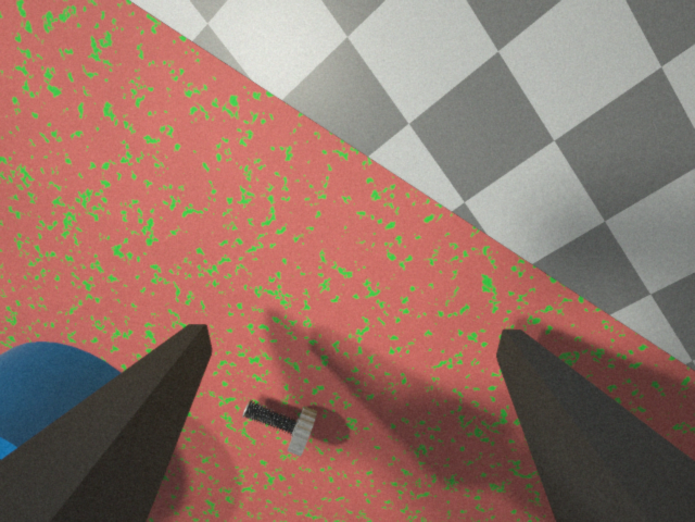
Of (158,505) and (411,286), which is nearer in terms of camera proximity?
(411,286)

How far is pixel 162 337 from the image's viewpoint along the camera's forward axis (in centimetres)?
16.9

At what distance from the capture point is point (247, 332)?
162mm

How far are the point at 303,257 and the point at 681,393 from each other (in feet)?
0.504

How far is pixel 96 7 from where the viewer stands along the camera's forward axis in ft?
0.410

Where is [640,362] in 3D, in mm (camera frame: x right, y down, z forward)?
(110, 38, 141)

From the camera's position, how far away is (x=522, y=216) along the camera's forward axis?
130 millimetres

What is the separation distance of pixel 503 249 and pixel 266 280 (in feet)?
0.299

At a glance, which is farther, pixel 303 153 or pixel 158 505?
pixel 158 505

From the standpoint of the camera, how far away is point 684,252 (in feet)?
0.415

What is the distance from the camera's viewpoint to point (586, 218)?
0.418 ft

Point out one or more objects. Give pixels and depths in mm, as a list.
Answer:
- bolt (285,423): 161 mm

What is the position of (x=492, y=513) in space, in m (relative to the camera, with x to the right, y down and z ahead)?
(0.069, 0.120, 0.177)

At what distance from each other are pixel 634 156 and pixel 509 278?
54mm

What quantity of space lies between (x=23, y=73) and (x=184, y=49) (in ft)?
0.211

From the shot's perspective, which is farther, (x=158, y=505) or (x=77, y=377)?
(x=158, y=505)

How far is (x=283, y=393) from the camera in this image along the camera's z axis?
17.0cm

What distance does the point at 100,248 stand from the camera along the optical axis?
15.8 cm
